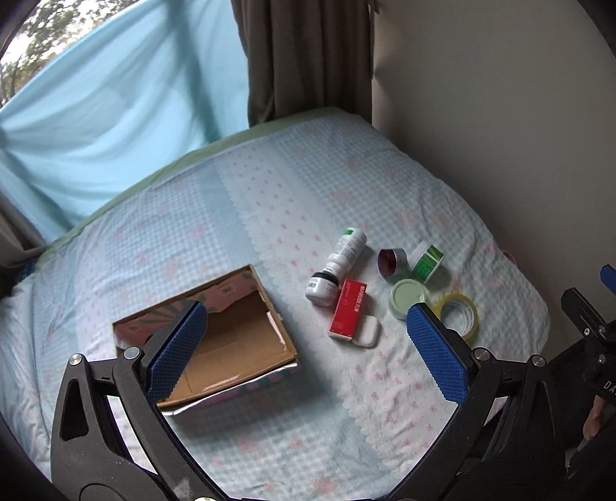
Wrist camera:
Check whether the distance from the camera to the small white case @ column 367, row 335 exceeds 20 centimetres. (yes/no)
yes
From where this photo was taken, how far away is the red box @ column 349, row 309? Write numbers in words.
thirty-nine centimetres
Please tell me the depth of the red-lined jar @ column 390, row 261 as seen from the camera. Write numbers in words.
forty-two centimetres
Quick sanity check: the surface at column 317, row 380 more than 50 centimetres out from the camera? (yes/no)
no
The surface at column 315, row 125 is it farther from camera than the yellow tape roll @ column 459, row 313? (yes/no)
yes
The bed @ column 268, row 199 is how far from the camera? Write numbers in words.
fifty-seven centimetres
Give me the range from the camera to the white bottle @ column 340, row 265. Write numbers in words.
forty-four centimetres
